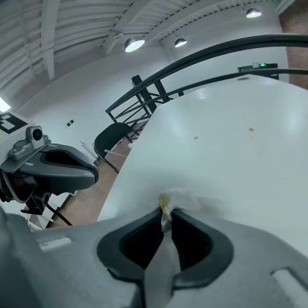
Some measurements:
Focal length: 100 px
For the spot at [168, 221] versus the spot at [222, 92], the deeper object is the spot at [222, 92].
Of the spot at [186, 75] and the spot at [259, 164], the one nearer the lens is the spot at [259, 164].
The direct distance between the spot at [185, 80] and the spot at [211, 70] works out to 127 centimeters.
